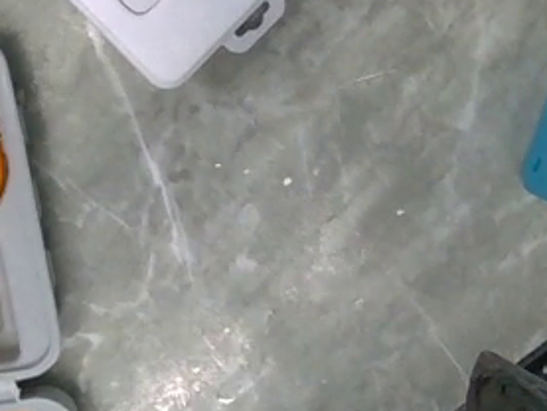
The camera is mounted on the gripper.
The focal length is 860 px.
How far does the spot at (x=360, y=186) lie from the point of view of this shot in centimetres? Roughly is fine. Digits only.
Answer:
32
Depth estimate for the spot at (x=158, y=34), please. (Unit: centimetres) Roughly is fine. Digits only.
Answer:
27
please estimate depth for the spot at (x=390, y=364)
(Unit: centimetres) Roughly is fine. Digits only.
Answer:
34
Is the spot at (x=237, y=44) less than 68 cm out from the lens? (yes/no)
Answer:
Yes.
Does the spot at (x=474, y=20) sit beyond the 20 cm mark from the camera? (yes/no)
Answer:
Yes.
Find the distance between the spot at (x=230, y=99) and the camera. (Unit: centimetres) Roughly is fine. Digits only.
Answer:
31
